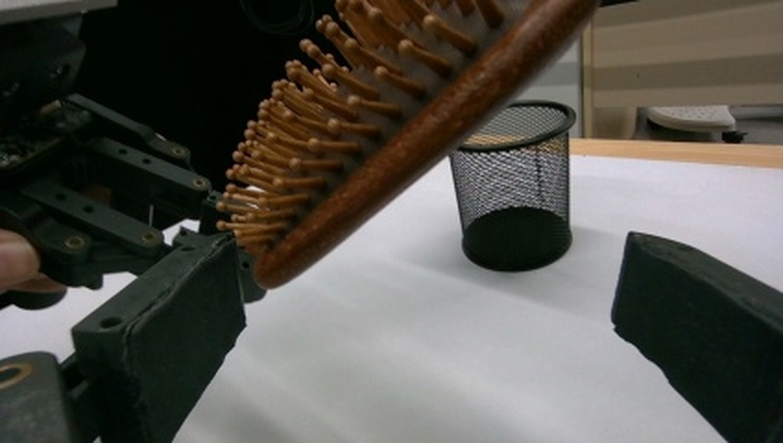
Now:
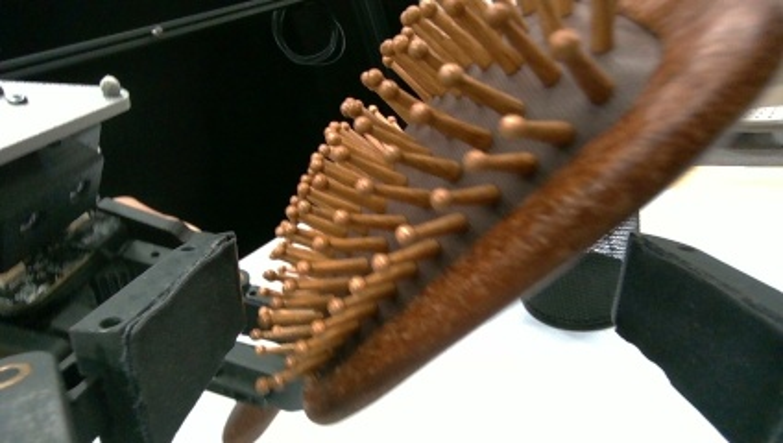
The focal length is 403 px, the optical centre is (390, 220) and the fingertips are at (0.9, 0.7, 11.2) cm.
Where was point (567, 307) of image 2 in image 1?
[502, 251]
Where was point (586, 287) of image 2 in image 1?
[520, 233]
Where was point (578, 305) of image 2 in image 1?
[512, 250]
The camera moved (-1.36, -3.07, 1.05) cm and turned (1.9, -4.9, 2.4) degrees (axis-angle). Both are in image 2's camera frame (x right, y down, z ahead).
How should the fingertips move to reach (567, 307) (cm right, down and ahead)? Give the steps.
Match in image 1: (502, 251)
Lens distortion: small
With the camera's turn undone = (502, 251) rotated by (-1.9, 4.9, -2.4) degrees = (542, 260)
Shift in y = 260 - 307 = -47 px
Pixels from centre = 260 - 220 = 40 px
Depth = (focal length * move down - pixels from centre * move ahead) / shift = (403 * (-3.07) - 40 * 1.05) / (-47) = (-1237.21 - 42) / (-47) = -1279.21 / (-47) = 27.2 cm
Right of the camera: about 12.1 cm
Down from the camera: about 5.9 cm
Offset = (right, down, depth) - fingertips = (12.1, 5.9, 27.2) - (0.9, 0.7, 11.2) = (11.2, 5.2, 16.0) cm
Would the fingertips close on that exact spot? no
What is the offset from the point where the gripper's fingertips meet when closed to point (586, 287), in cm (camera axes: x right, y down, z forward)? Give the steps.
Match in image 1: (520, 233)
Lens distortion: small
With the camera's turn undone = (520, 233) rotated by (-1.9, 4.9, -2.4) degrees = (560, 241)
Shift in y = 241 - 287 = -46 px
Pixels from centre = 241 - 220 = 21 px
Depth = (focal length * move down - pixels from centre * move ahead) / shift = (403 * (-3.07) - 21 * 1.05) / (-46) = (-1237.21 - 22.05) / (-46) = -1259.26 / (-46) = 27.4 cm
Right of the camera = (x - centre x) * depth / focal length = (586 - 390) * 27.4 / 403 = 13.3 cm
Down from the camera = (y - centre y) * depth / focal length = (287 - 220) * 27.4 / 403 = 4.6 cm
Offset = (right, down, depth) - fingertips = (13.3, 4.6, 27.4) - (0.9, 0.7, 11.2) = (12.4, 3.9, 16.2) cm
Would the fingertips close on that exact spot? no
